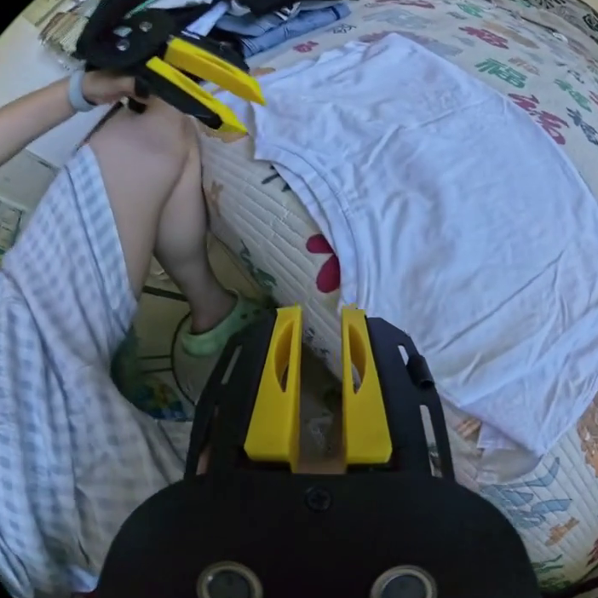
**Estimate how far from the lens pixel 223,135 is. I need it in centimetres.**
34.8 centimetres

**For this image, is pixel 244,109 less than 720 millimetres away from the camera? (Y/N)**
Y

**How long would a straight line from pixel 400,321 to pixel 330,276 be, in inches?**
3.8 inches

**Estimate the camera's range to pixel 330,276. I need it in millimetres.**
282 millimetres

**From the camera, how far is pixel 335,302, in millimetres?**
284 millimetres

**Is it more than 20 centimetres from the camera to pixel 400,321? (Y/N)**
Y

